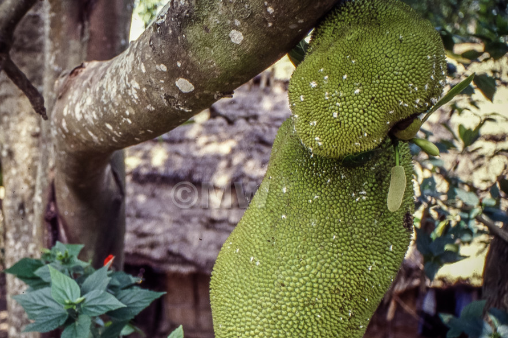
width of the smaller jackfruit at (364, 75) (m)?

0.239

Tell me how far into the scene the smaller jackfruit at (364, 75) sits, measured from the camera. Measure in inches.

30.6

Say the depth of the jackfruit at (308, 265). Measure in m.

0.861

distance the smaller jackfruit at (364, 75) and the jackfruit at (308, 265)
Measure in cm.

29.0

